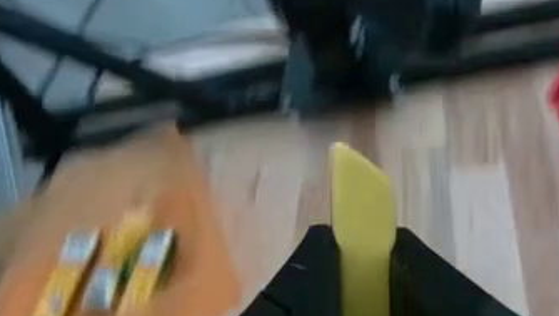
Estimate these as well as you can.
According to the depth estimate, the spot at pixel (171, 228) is 504mm from the camera.
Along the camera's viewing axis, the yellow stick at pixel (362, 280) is 94mm out.
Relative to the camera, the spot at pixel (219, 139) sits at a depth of 586mm.
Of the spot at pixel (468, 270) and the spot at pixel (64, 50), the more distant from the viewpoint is the spot at pixel (64, 50).
